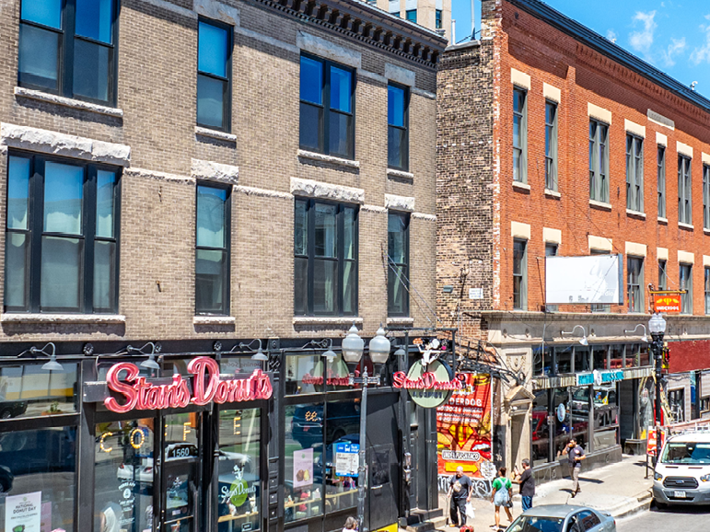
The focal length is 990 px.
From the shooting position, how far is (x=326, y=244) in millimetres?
23817

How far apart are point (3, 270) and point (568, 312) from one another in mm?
21248

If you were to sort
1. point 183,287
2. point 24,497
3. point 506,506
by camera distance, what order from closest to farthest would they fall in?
point 24,497
point 183,287
point 506,506

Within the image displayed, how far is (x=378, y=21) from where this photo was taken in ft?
83.0

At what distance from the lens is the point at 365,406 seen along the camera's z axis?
19.0m

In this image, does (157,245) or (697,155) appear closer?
(157,245)

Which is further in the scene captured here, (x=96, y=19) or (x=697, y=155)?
(x=697, y=155)

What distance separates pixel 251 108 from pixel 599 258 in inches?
541

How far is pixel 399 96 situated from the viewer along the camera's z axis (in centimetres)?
2655

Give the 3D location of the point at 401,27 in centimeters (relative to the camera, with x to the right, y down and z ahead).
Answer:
(122, -629, 2593)

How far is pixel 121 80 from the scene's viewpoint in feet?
62.0

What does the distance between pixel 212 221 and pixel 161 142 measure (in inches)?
83.0

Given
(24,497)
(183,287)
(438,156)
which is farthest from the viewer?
(438,156)

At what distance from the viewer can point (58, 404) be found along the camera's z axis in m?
17.5

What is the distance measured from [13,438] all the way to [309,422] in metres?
7.83

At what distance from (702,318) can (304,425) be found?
90.5 feet

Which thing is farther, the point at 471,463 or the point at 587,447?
the point at 587,447

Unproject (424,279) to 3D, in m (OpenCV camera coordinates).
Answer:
(1.92, 0.36, 26.84)

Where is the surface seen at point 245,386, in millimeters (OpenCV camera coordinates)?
(-2258, 2487, 20458)

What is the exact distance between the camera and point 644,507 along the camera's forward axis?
29126mm

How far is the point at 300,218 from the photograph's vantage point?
75.7 ft

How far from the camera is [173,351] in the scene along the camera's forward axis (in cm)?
1958

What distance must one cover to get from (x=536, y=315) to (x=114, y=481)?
55.5 ft
